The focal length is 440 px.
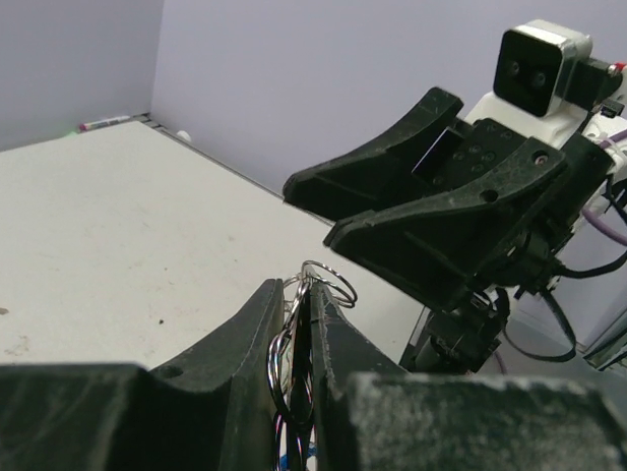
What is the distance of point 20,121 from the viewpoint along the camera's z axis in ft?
2.49

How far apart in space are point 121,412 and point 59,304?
1.833 ft

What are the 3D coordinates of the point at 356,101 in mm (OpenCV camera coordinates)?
(78, -244, 803)

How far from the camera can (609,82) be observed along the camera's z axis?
0.24 metres

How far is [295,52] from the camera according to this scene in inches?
32.27

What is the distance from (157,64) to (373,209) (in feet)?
2.88

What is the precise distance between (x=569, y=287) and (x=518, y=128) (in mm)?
621

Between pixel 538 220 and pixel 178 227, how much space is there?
1.760ft

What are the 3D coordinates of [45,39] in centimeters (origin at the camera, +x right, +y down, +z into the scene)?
(-44.3, -32.4, 72.1)

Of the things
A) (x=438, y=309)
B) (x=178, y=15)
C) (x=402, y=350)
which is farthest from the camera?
(x=178, y=15)

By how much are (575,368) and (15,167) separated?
96.5cm

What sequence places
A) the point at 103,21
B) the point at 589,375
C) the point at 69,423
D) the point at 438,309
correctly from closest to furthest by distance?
the point at 69,423, the point at 438,309, the point at 589,375, the point at 103,21

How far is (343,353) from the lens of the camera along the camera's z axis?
0.09m

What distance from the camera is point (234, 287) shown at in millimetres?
626

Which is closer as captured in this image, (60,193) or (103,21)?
(60,193)

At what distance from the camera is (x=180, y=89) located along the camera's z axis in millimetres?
965

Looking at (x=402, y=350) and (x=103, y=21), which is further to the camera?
(x=103, y=21)

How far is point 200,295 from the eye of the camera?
1.943 ft

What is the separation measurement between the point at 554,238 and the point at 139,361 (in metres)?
0.42

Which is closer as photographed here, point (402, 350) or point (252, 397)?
point (252, 397)

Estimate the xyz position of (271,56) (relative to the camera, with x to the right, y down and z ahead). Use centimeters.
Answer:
(-8.0, -34.2, 84.2)

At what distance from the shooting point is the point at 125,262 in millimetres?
595

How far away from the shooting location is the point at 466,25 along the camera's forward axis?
0.68 meters
